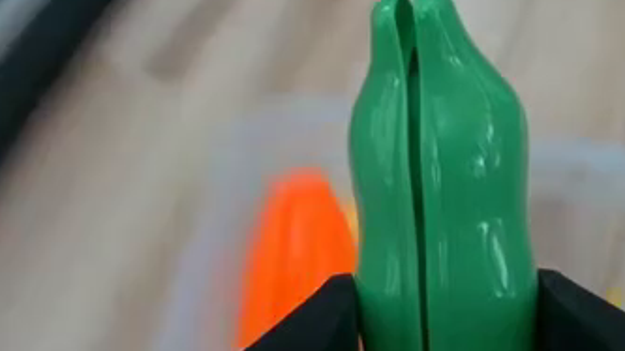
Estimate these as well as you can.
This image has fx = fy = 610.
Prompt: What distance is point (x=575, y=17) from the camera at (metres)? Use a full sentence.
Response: Point (x=575, y=17) is at a depth of 0.274 m.

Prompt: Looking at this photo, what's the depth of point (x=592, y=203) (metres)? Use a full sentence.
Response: The z-distance from the camera to point (x=592, y=203) is 0.235 m.

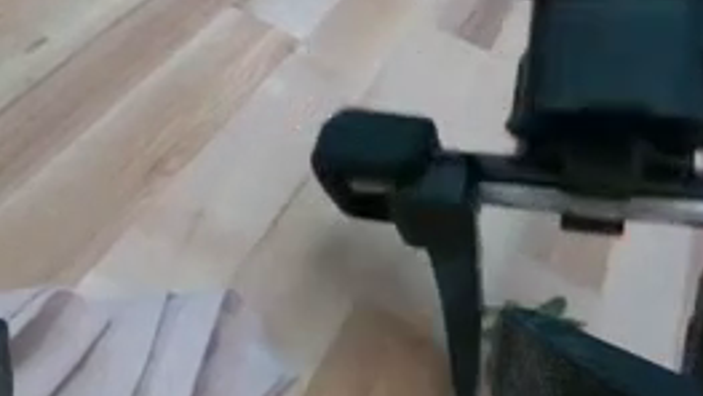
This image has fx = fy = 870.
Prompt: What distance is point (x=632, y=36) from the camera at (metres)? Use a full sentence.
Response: Point (x=632, y=36) is at a depth of 0.282 m.

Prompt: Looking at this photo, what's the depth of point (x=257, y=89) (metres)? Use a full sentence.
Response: The z-distance from the camera to point (x=257, y=89) is 0.421 m.

